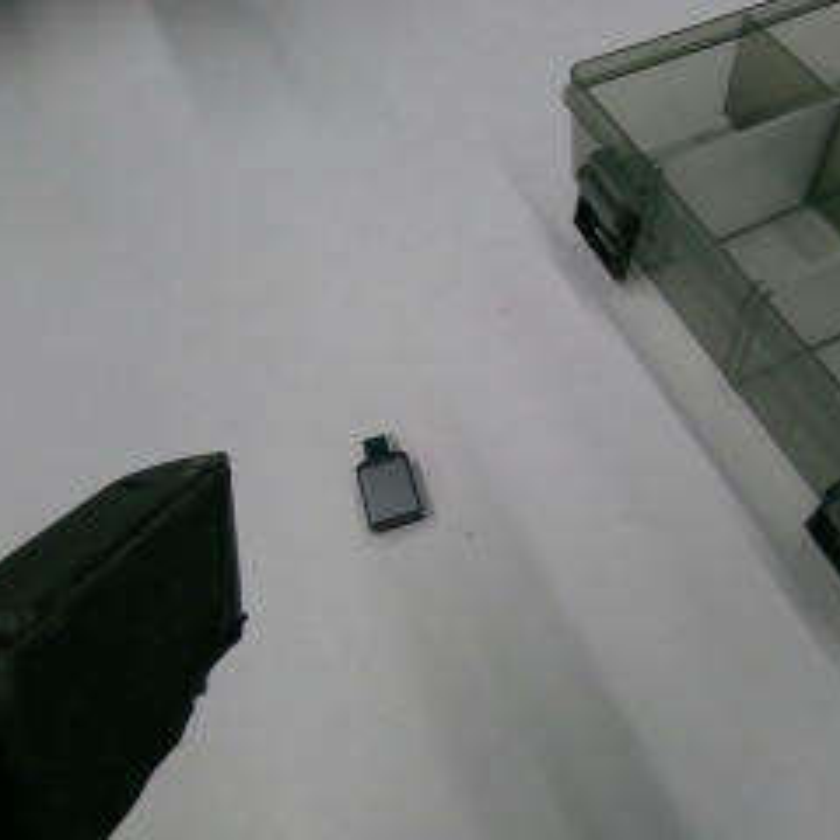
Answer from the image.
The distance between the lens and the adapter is 0.20 m.
